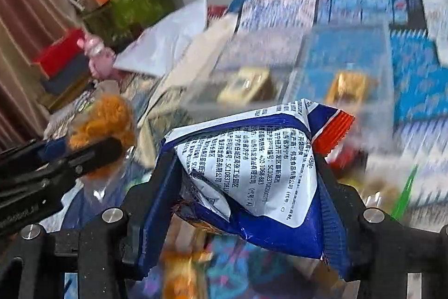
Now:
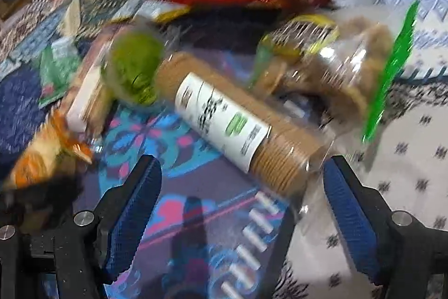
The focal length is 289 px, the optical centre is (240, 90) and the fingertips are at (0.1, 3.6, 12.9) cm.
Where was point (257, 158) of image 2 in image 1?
[316, 271]
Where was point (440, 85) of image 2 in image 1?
[435, 207]
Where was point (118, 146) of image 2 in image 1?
[218, 262]
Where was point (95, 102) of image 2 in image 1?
[197, 233]
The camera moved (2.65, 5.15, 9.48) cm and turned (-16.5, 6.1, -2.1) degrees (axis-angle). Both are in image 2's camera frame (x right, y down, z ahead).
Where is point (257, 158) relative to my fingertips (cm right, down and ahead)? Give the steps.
Match in image 1: (316, 271)
Lens distortion: too large to triangulate
Depth by eye ≈ 12.7 cm
Right of the camera = (x − centre x) × depth ÷ focal length = (257 − 240) × 12.7 ÷ 289 = 0.7 cm
Down from the camera = (y − centre y) × depth ÷ focal length = (158 − 90) × 12.7 ÷ 289 = 3.0 cm
Offset = (right, down, depth) − fingertips = (0.7, 3.0, 12.7) − (0.1, 3.6, 12.9) = (0.6, -0.6, -0.2) cm
Between the fingers? yes
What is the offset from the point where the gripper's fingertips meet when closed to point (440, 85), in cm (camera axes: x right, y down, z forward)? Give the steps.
Match in image 1: (435, 207)
Lens distortion: too large to triangulate
Depth by eye ≈ 14.5 cm
Right of the camera ≈ 12.2 cm
Down from the camera ≈ -0.3 cm
Offset = (right, down, depth) − fingertips = (12.2, -0.3, 14.5) − (0.1, 3.6, 12.9) = (12.1, -3.9, 1.6) cm
Between the fingers? no
